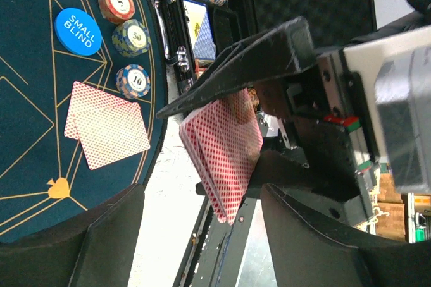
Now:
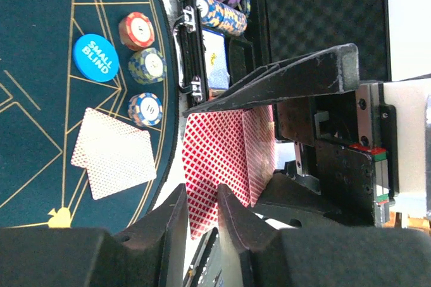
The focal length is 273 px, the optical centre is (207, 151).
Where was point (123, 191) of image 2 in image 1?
[119, 161]
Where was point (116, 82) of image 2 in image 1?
[101, 56]
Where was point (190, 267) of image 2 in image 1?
[193, 235]
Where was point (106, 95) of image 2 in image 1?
[92, 68]
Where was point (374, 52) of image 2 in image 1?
[359, 8]
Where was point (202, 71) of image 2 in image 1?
[187, 41]
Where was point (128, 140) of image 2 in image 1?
[119, 112]
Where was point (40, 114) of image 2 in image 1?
[28, 88]
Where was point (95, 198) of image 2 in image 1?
[91, 168]
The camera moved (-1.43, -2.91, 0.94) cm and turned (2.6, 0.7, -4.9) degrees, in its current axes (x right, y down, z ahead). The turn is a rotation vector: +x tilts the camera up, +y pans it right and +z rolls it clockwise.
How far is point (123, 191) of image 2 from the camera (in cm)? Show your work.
In image 1: (119, 161)
Lens distortion: small
With the camera's turn undone = (119, 161) rotated by (-2.6, -0.7, 4.9) degrees = (114, 166)
Parallax in y = 166 - 191 = -25 px
Pixels from centre = 166 - 151 = 15 px
Depth = (focal length × move down - pixels from centre × move ahead) / parallax = (273 × (-2.91) - 15 × 0.94) / (-25) = (-794.43 - 14.1) / (-25) = -808.53 / (-25) = 32.3 cm
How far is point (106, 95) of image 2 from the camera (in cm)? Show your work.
In image 1: (92, 68)
Lens distortion: small
With the camera's turn undone = (92, 68) rotated by (-2.6, -0.7, 4.9) degrees = (97, 71)
Parallax in y = 71 - 95 = -24 px
Pixels from centre = 71 - 151 = -80 px
Depth = (focal length × move down - pixels from centre × move ahead) / parallax = (273 × (-2.91) - (-80) × 0.94) / (-24) = (-794.43 - (-75.2)) / (-24) = -719.23 / (-24) = 30.0 cm
